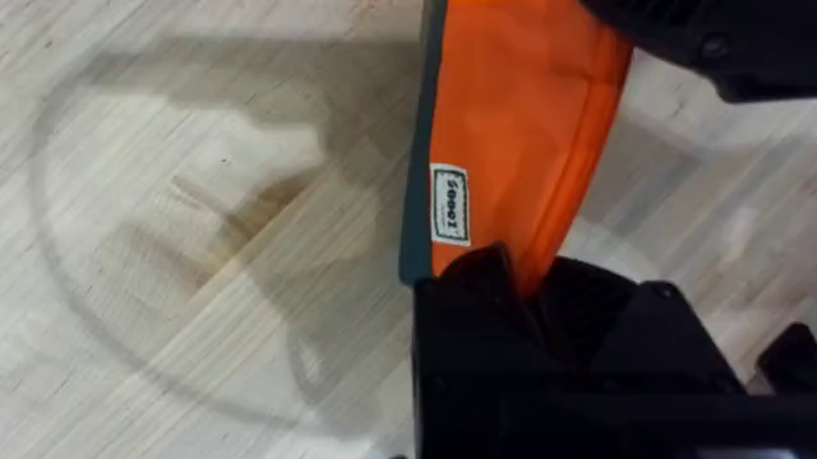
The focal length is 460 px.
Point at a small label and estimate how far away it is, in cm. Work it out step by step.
Location: (449, 177)
Edges: (449, 164), (451, 243)
Size in the image = √((451 - 449)² + (243 - 164)²) = 79 px
Actual size ≈ 3.4 cm
Depth = focal length × actual size / size in the image = 460 × 3.4 / 79 = 19.8 cm
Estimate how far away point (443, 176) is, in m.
0.202
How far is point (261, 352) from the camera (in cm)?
24.3
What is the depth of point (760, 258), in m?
0.328
